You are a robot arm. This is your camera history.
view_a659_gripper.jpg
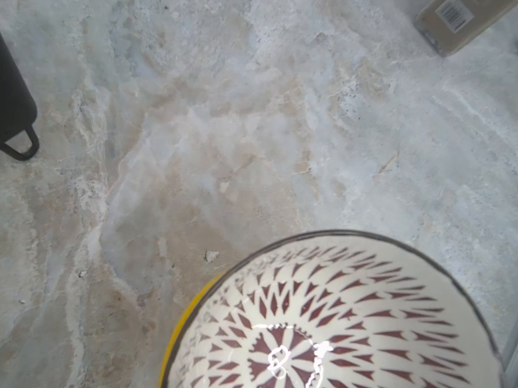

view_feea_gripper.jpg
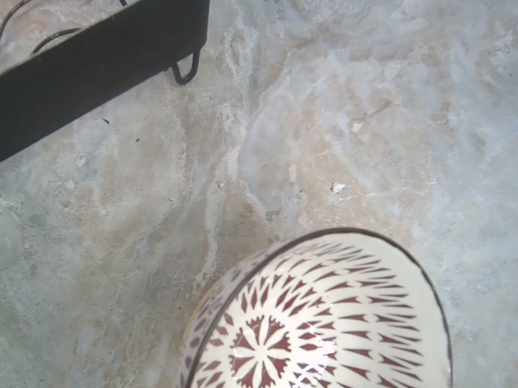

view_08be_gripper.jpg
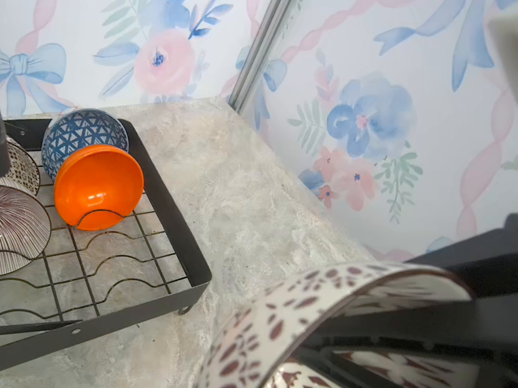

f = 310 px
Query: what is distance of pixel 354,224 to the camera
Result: 73.2 centimetres
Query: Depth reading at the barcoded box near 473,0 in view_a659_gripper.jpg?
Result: 28.1 centimetres
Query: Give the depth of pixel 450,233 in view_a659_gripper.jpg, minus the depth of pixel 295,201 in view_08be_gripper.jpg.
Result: -39.6 centimetres
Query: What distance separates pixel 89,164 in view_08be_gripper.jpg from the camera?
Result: 34.0 centimetres
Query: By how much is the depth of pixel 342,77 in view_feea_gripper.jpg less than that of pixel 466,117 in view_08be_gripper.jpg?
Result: 34.7 centimetres
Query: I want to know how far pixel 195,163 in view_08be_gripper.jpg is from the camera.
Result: 58.8 centimetres
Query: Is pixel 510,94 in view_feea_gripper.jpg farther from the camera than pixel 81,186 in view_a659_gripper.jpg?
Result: yes
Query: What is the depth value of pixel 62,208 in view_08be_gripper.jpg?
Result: 32.7 centimetres
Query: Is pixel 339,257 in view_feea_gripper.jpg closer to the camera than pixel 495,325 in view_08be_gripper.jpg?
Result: no
